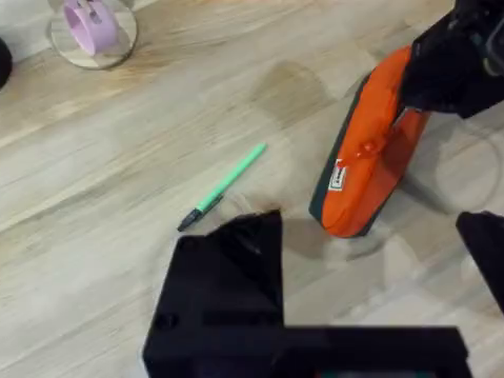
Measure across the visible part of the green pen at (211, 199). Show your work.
True size ~ 14.7 cm
Opposite edges: (179, 231), (266, 145)
Apparent size = sqrt((266 - 179)**2 + (231 - 145)**2) = 122 px
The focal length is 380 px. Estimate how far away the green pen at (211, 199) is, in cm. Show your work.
Depth = focal length * true size / apparent size = 380 * 14.7 / 122 = 45.8 cm
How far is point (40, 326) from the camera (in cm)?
42.4
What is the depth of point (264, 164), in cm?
47.5
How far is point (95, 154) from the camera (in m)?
0.459
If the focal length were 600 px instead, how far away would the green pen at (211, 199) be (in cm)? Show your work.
Depth = focal length * true size / apparent size = 600 * 14.7 / 122 = 72.3 cm
